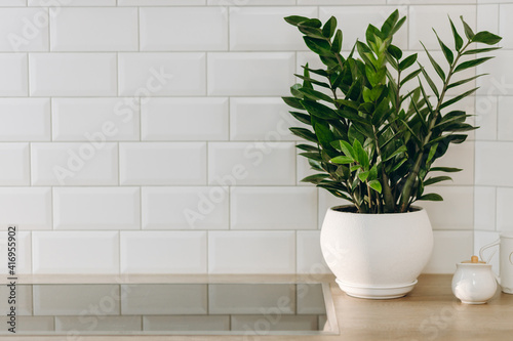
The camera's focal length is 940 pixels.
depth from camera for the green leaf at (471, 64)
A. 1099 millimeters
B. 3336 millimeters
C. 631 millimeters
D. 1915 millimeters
D

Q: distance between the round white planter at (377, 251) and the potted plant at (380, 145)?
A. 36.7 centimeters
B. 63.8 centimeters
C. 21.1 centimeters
C

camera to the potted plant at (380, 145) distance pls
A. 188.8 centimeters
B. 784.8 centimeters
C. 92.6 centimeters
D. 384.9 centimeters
A

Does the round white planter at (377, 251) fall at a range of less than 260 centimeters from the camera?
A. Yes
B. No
A

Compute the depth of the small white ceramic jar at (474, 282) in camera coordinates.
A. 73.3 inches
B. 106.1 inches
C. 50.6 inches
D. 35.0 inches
A

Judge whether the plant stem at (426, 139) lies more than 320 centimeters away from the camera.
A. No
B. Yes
A

